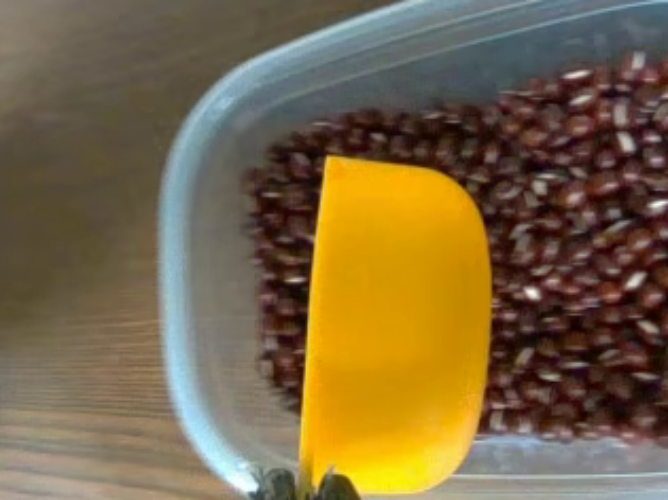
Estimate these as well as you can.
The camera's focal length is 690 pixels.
From the image, estimate how long the scoop seen at <399, 297> really is. Answer in inches. 2 in
Give the depth of the scoop seen at <399, 297> relative to the camera. Answer in inches. 4 in
